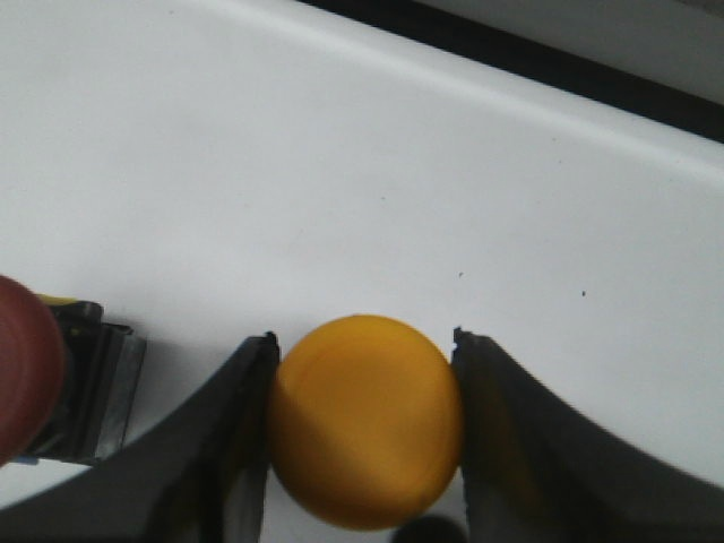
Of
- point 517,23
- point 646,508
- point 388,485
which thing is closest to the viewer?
point 646,508

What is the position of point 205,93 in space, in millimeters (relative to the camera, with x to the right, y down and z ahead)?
(-57, -56, 202)

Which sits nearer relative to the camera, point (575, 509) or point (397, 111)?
point (575, 509)

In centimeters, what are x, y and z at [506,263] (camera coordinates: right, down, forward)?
(5.1, 0.6, 19.8)

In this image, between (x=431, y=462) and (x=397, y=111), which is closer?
(x=431, y=462)

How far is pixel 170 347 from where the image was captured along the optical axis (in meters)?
0.176

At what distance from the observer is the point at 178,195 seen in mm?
190

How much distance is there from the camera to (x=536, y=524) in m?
0.079

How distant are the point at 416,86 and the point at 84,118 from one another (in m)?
0.120

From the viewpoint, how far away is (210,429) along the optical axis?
0.264ft

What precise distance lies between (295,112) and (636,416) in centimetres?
15.9

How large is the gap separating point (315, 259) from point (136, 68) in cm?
9.5

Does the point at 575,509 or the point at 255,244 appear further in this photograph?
the point at 255,244

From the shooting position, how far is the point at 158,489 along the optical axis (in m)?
0.065

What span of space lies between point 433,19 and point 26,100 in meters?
0.151

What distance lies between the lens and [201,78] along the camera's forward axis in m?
0.204

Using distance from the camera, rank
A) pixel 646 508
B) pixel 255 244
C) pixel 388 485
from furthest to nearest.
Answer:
pixel 255 244
pixel 388 485
pixel 646 508

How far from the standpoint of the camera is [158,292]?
18.0cm

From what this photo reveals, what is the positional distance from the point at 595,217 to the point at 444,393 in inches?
5.05

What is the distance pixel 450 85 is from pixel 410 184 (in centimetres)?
4.6

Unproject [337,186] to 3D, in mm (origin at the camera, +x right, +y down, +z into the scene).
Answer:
(-9, -22, 199)

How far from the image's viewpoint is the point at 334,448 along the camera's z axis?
0.338 ft

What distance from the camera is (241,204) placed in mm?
192
